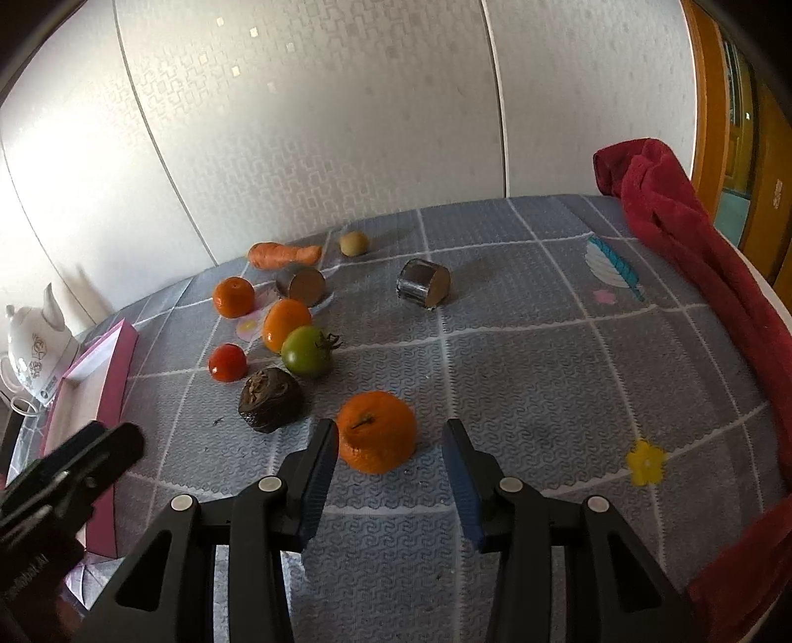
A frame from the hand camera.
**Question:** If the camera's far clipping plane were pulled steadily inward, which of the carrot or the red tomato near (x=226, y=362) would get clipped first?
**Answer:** the carrot

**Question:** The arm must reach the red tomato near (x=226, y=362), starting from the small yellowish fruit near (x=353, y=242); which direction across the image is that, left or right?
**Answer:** left

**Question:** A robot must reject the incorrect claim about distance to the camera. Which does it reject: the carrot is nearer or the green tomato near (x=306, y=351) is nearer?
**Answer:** the carrot is nearer

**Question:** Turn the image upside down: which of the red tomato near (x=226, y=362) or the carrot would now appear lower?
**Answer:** the carrot

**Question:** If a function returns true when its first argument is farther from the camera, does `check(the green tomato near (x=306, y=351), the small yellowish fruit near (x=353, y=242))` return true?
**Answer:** no

